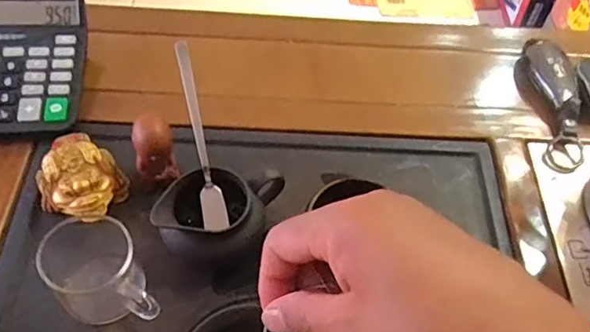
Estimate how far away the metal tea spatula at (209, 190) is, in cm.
40.4
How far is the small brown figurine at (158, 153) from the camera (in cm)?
42.7
